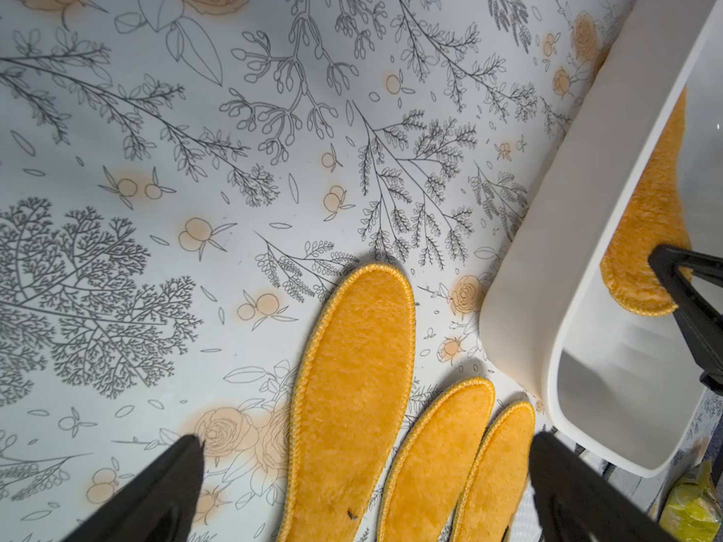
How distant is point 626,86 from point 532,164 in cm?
6.7

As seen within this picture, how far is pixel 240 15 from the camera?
142mm

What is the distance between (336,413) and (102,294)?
0.430 feet

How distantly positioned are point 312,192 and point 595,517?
15.2cm

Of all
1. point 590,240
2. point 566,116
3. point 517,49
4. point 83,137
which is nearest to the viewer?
point 83,137

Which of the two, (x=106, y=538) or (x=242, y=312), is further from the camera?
(x=242, y=312)

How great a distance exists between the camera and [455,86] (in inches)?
7.85

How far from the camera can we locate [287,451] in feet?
0.659

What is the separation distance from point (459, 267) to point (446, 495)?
0.552ft

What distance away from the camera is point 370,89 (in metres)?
0.176

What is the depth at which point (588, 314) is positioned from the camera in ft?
1.029

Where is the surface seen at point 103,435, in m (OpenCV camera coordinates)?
(-0.115, 0.068, 0.152)

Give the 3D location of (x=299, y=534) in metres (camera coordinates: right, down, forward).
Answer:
(-0.036, 0.143, 0.200)

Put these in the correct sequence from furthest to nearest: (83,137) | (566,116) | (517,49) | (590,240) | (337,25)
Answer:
(566,116), (517,49), (590,240), (337,25), (83,137)

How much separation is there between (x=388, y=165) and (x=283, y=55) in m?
0.074

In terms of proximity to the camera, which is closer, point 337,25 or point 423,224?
point 337,25

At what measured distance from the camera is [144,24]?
128 mm

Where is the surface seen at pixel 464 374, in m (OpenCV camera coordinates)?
(0.078, 0.073, 0.258)

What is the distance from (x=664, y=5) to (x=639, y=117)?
9.6 cm

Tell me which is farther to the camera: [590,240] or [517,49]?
[517,49]

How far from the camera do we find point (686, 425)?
300mm

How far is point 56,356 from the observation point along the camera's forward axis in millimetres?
138

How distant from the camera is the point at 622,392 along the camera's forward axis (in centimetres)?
33.8
